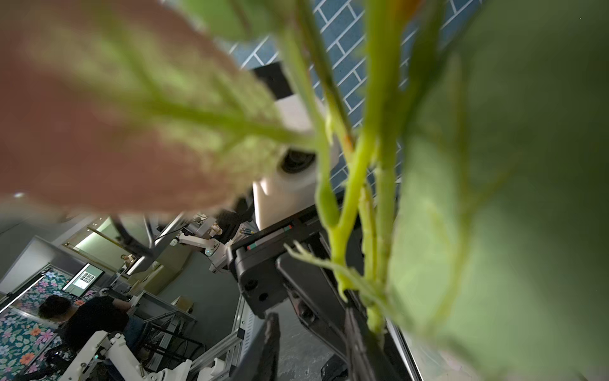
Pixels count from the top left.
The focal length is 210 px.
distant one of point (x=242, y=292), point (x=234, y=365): point (x=234, y=365)
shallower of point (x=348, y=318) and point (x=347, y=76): point (x=348, y=318)
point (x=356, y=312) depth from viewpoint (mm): 88
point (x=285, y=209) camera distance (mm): 145
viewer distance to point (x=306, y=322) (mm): 108
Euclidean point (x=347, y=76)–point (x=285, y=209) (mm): 591
